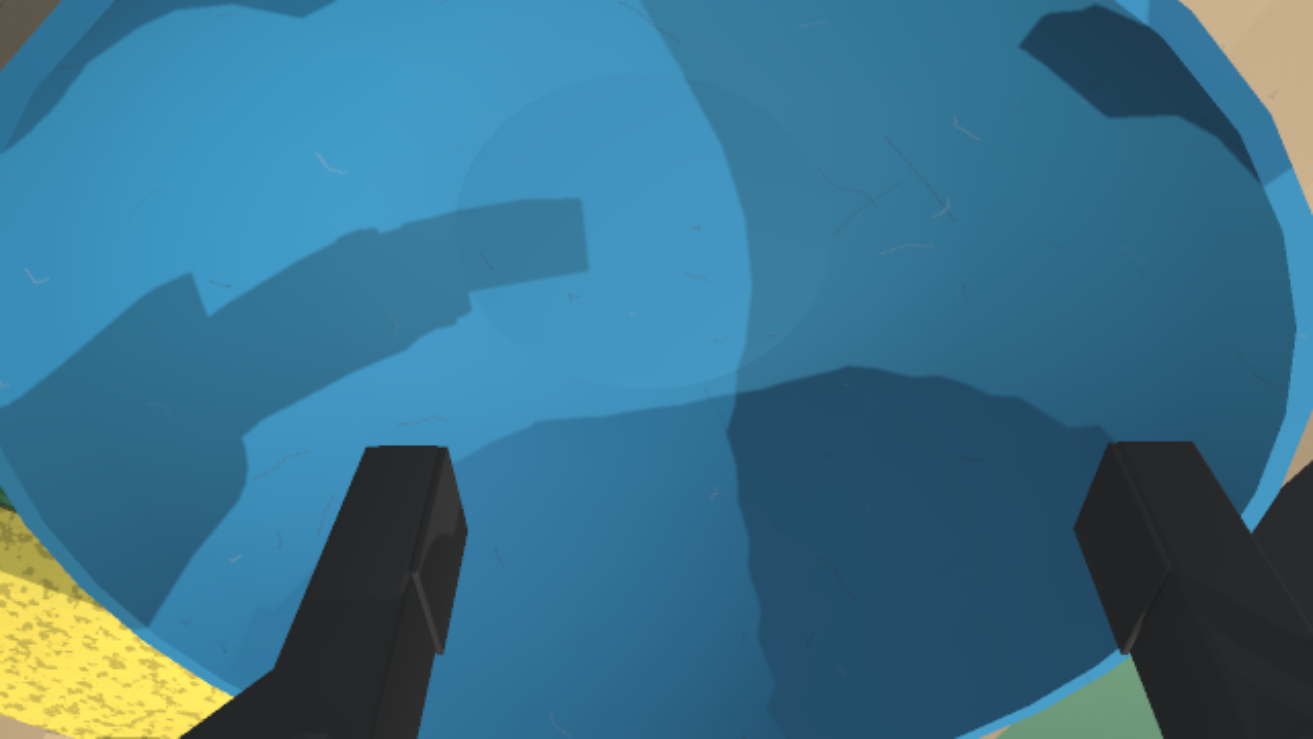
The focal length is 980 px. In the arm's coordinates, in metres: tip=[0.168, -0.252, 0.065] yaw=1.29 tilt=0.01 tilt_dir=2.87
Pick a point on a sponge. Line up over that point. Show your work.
Sponge: at (83, 655)
Where the gripper would land: (741, 174)
Gap right in the picture ≈ -0.155 m
Gap up in the picture ≈ -0.116 m
Picture right, in the arm's axes = (cos(yaw), sin(yaw)) = (cos(1.29), sin(1.29)) = (0.277, 0.961)
Picture up, in the arm's axes = (-sin(yaw), cos(yaw)) = (-0.961, 0.277)
Move = gap right · picture right + gap up · picture up = -0.155 · (0.277, 0.961) + (-0.116) · (-0.961, 0.277) = (0.069, -0.181) m
New position = tip + move = (0.168, -0.252) + (0.069, -0.181) = (0.237, -0.433) m
Distance to move = √(0.069² + (-0.181)²) = 0.194 m
Already lined up (within 0.02 m)? 0.194 ≥ 0.02, so no
